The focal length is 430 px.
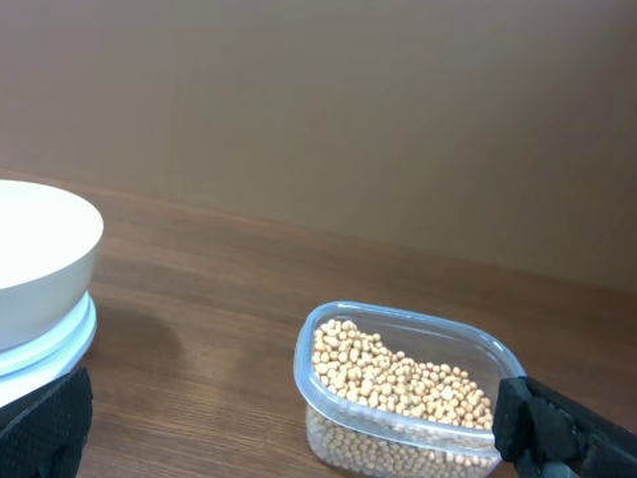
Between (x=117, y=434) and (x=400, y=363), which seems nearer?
(x=117, y=434)

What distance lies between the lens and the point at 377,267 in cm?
56.7

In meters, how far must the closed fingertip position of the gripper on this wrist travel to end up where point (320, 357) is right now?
0.190

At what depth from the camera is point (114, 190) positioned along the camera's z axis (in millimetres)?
623

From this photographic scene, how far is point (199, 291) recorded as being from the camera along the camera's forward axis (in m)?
0.441

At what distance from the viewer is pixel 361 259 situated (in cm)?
57.8

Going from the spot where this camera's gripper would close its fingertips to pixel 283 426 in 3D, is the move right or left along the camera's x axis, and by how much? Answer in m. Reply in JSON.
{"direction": "left", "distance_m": 0.022}

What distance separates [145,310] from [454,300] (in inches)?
13.89

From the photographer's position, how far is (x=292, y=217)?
63.4cm

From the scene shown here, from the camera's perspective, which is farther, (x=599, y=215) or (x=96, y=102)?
(x=599, y=215)

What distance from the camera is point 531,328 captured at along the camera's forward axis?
50.6 centimetres

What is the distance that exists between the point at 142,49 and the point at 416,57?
34.8 cm

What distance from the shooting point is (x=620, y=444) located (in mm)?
67

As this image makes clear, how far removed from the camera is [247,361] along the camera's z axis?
366 mm

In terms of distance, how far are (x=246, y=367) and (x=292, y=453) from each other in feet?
0.284

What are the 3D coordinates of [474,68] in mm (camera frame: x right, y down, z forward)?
(193, -211, 539)

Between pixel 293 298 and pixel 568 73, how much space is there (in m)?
0.433

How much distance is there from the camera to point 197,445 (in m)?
0.285

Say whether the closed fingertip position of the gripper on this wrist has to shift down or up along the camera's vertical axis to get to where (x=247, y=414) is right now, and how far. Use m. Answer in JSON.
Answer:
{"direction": "down", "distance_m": 0.095}

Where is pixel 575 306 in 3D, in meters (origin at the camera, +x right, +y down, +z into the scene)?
(0.338, 0.088, 0.577)

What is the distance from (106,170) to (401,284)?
448mm

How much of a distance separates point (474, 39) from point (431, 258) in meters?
0.289

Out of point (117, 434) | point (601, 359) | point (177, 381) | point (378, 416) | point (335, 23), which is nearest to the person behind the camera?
point (378, 416)

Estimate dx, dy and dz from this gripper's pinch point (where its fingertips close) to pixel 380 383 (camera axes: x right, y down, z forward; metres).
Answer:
(0.046, 0.063, 0.200)

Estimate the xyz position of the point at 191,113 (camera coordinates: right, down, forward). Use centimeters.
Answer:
(-17.2, -17.0, 57.6)

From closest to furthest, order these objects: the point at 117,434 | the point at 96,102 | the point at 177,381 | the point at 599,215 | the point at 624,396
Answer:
the point at 117,434
the point at 177,381
the point at 624,396
the point at 96,102
the point at 599,215

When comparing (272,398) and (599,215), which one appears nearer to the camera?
(272,398)
